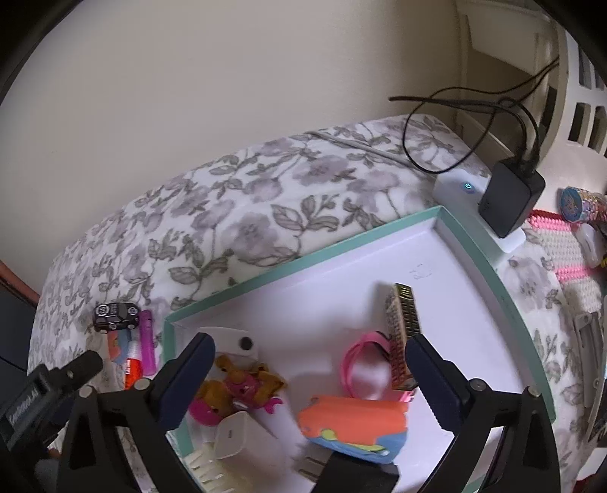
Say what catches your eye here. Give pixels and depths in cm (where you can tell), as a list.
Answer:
- black adapter (510, 199)
- black toy car (116, 316): 20.8 cm

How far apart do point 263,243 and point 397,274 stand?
0.143 m

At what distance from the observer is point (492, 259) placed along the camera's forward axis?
174 millimetres

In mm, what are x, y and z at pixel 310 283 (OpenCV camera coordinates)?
(2, 15, 211)

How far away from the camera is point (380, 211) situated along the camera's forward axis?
9.41 inches

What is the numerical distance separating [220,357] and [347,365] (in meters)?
0.094

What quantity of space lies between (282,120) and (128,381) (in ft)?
1.464

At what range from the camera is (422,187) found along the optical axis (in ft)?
0.801

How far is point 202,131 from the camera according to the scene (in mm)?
338

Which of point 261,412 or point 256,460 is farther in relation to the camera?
point 261,412

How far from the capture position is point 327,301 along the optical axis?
0.200 m

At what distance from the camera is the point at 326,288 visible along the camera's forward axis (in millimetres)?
206

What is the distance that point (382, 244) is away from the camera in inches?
8.22

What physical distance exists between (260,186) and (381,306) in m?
0.226

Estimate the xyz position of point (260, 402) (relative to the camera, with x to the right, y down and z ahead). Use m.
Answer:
(-0.035, 0.099, 0.149)

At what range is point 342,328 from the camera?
0.185m

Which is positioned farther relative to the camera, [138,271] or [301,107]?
[301,107]

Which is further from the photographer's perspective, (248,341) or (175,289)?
(175,289)
